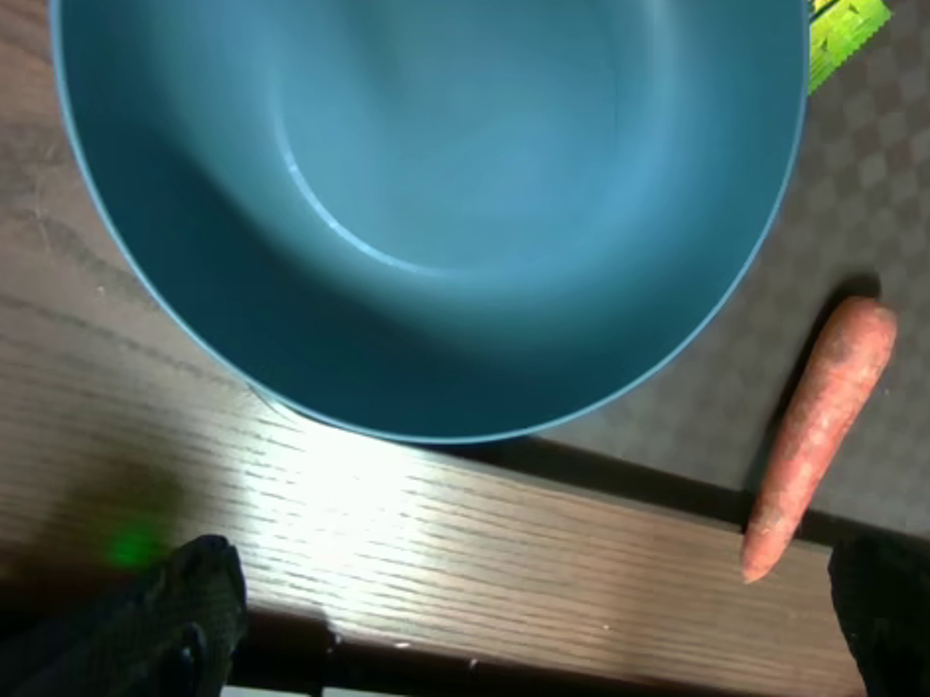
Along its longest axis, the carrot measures 12.5 cm.
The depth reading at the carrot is 26.0 cm.
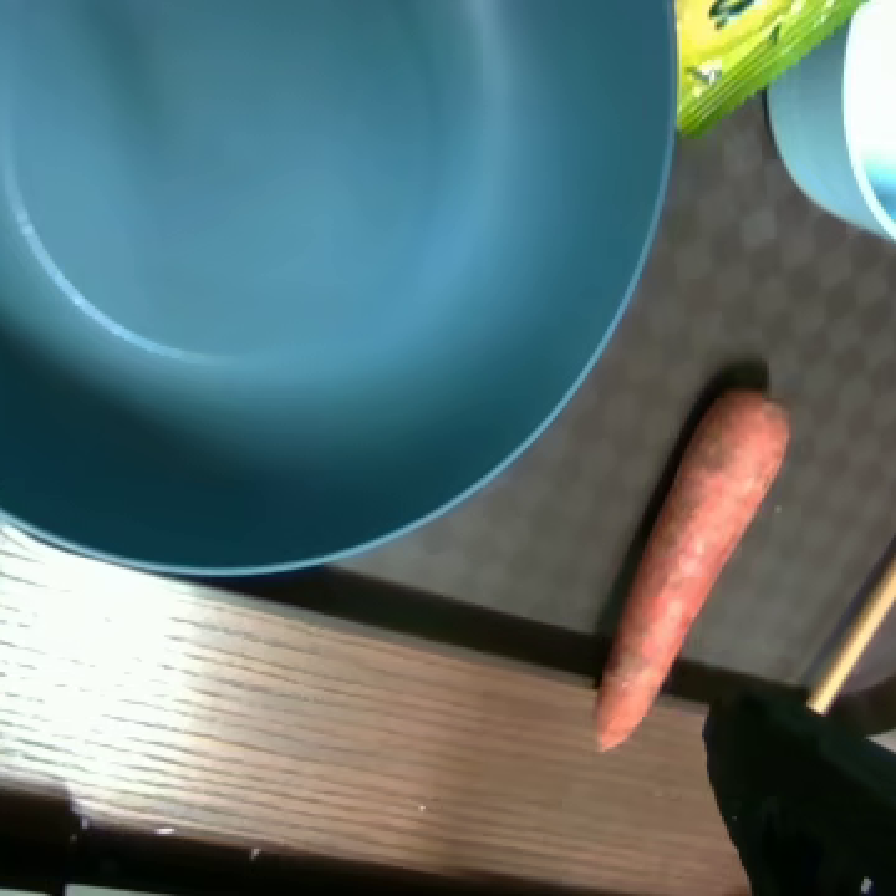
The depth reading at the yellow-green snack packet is 20.2 cm.
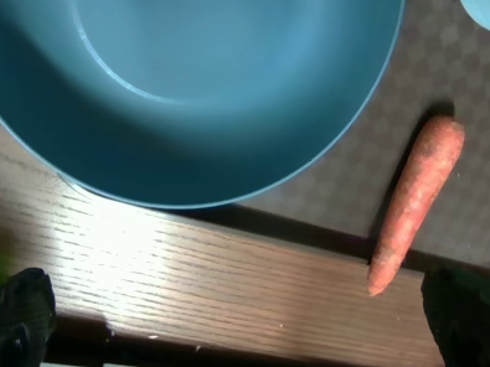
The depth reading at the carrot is 26.0 cm.
